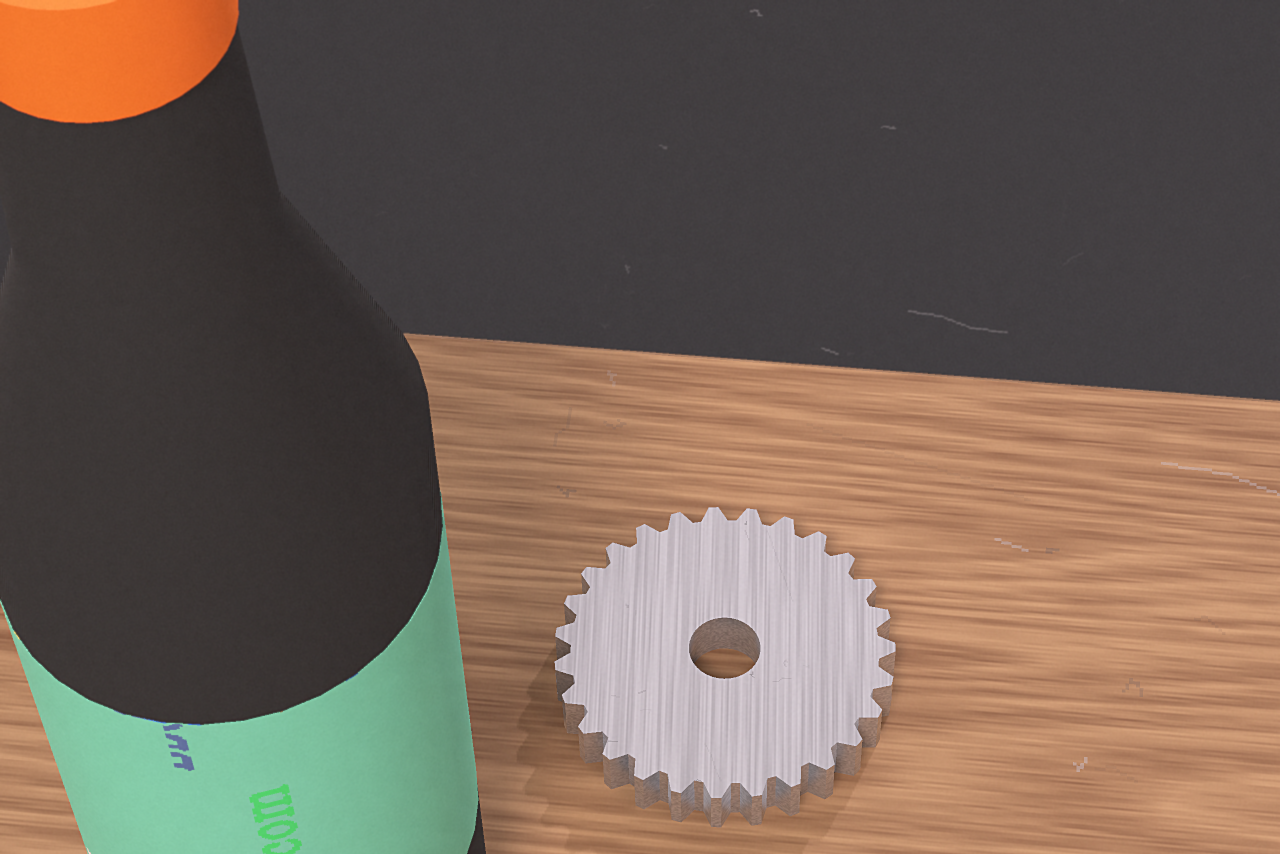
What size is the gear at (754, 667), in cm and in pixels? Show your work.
Physical size ≈ 5.7 cm
Edges: (555, 667), (893, 667)
Apparent size = 893 - 555 = 338 px
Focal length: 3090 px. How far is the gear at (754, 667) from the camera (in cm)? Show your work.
Depth = focal length * physical size / apparent size = 3090 * 5.7 / 338 = 52.1 cm
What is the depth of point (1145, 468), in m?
0.556
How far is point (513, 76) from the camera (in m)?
1.446
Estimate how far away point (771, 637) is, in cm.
52.5
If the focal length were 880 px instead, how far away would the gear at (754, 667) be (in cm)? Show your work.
Depth = focal length * physical size / apparent size = 880 * 5.7 / 338 = 14.8 cm
